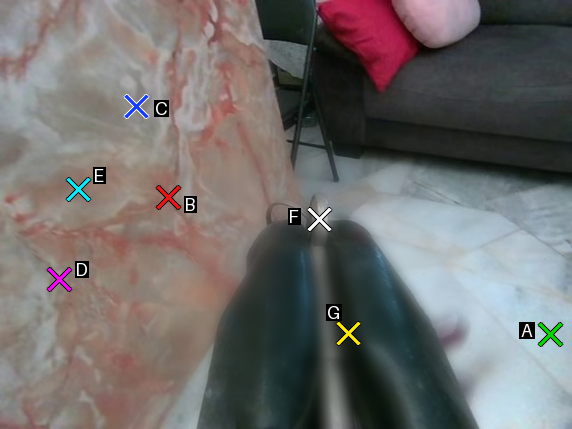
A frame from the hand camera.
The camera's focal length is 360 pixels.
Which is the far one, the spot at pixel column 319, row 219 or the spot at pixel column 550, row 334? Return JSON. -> {"answer": "spot at pixel column 550, row 334"}
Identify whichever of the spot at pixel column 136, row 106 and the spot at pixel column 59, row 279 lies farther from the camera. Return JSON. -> {"answer": "spot at pixel column 136, row 106"}
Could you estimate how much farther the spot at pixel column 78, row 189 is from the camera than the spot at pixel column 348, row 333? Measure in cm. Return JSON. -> {"answer_cm": 38.3}
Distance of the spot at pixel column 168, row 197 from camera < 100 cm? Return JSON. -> {"answer": true}
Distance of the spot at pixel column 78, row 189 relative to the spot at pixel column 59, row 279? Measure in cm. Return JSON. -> {"answer_cm": 11.1}
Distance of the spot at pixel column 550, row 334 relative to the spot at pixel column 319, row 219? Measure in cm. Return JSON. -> {"answer_cm": 103.7}
